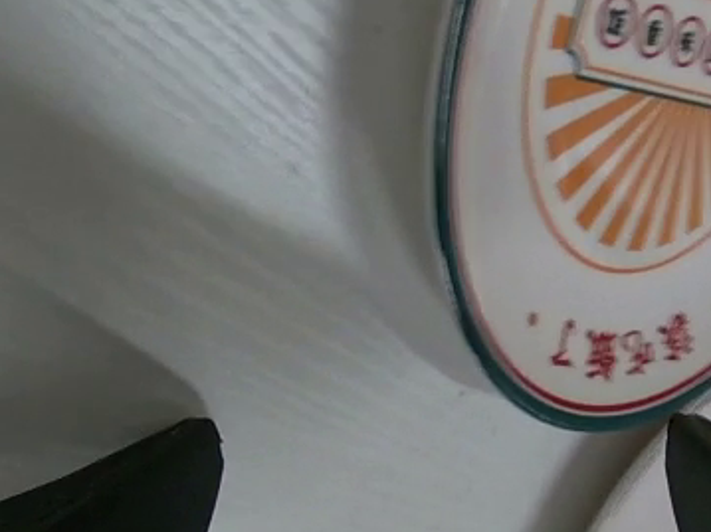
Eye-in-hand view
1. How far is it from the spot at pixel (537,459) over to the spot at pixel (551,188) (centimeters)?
roughly 8.4 cm
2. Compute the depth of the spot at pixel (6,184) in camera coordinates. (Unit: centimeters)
roughly 11.9 cm
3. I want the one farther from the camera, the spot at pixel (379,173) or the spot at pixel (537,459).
the spot at pixel (537,459)
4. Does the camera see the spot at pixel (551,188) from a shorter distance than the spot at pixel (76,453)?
no
